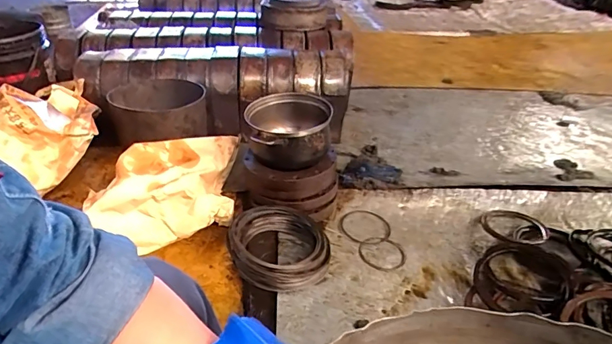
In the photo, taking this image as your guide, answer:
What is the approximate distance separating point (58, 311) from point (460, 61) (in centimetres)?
187.1

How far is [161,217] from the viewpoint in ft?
3.073

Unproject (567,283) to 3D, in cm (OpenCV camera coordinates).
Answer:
(51.6, 22.2, 87.9)

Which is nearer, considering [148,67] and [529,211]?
[529,211]

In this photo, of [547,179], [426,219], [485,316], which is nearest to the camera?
[485,316]

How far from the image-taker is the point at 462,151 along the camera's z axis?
52.62 inches

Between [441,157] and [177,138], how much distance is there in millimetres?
781

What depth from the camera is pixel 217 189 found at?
1.114 metres

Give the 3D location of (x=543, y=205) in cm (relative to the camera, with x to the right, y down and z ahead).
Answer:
(58.8, 8.4, 110.0)

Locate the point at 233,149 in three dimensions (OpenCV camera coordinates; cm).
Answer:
(-19.3, -6.0, 110.2)

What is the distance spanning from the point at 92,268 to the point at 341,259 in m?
0.713

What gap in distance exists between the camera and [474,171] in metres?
1.254

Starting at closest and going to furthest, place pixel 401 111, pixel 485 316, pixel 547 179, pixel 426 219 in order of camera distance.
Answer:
1. pixel 485 316
2. pixel 426 219
3. pixel 547 179
4. pixel 401 111

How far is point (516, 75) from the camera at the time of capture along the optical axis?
175.7 centimetres

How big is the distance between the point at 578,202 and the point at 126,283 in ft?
3.710

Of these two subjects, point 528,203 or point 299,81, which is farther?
point 299,81

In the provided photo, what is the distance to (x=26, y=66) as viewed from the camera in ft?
4.194

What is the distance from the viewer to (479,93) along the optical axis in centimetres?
159.3

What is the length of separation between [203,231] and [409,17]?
5.849 feet

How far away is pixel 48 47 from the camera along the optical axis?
1359 mm

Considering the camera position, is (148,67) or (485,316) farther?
(148,67)

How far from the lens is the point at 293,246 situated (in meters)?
0.965

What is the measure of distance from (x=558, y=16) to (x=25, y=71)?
7.134ft
